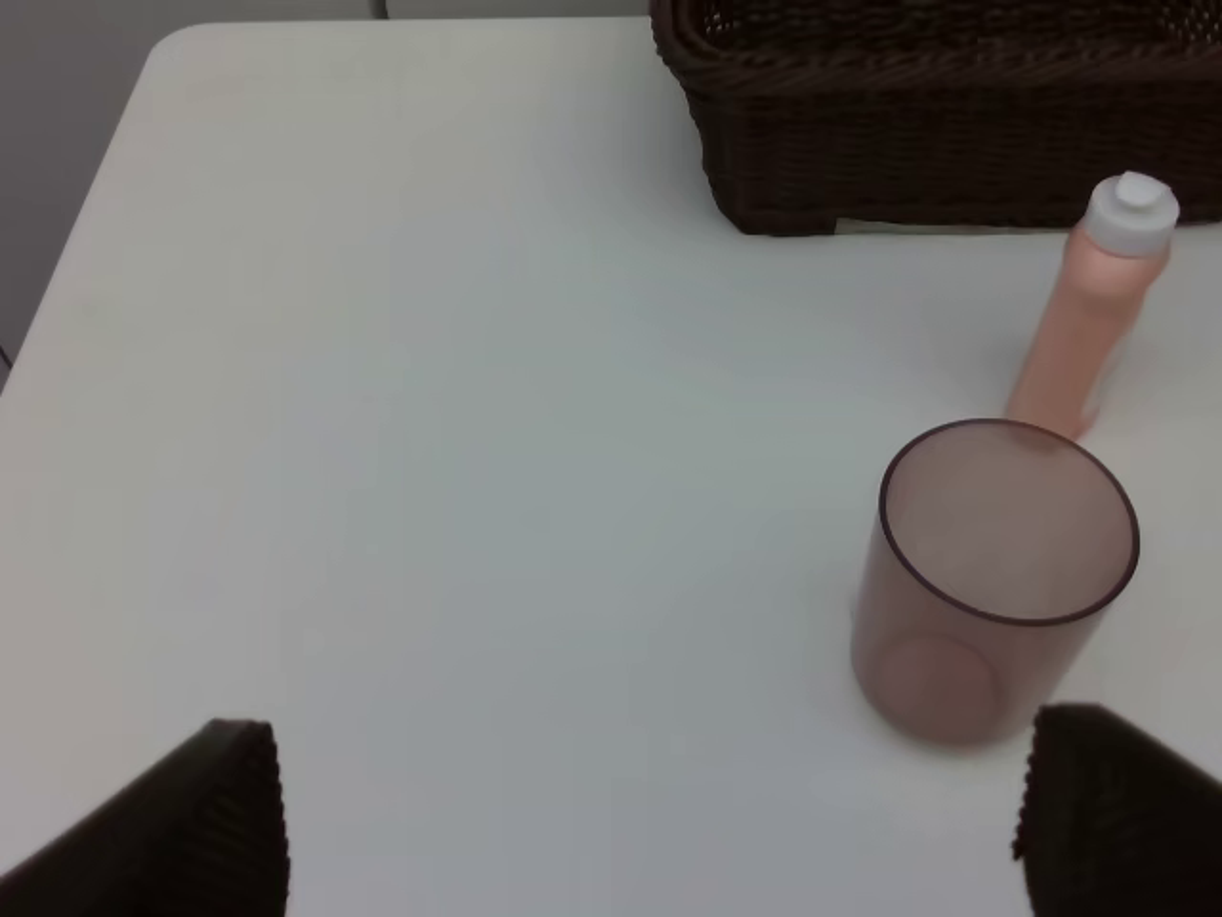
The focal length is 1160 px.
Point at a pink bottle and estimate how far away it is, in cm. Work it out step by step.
Pixel: (1093, 316)
Edge pixels: (1054, 285), (1135, 323)
Span in the image = √((1135 − 1054)² + (323 − 285)²) = 89 px
Physical span ≈ 3.1 cm
Depth = focal length × physical span / span in the image = 1160 × 3.1 / 89 = 40.4 cm
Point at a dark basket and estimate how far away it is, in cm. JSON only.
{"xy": [955, 115], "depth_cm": 48.1}
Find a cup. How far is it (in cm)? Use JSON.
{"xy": [993, 575], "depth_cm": 38.8}
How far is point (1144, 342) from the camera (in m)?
0.497
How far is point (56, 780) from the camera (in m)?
0.386
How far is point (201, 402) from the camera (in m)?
0.493
